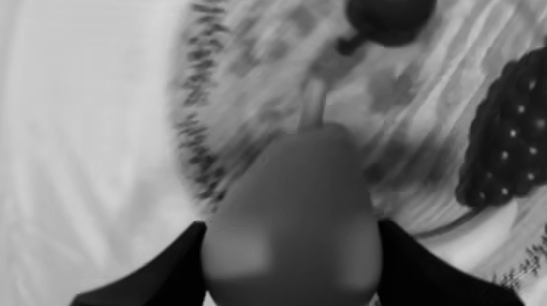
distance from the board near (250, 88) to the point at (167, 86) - 63 mm
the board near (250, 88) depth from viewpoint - 235 mm
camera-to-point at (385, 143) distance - 221 mm
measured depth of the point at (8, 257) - 358 mm
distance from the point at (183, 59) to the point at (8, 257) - 379 mm
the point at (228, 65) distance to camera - 234 mm
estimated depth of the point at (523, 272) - 195 mm
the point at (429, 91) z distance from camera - 208 mm
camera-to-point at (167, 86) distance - 244 mm
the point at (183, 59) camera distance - 238 mm
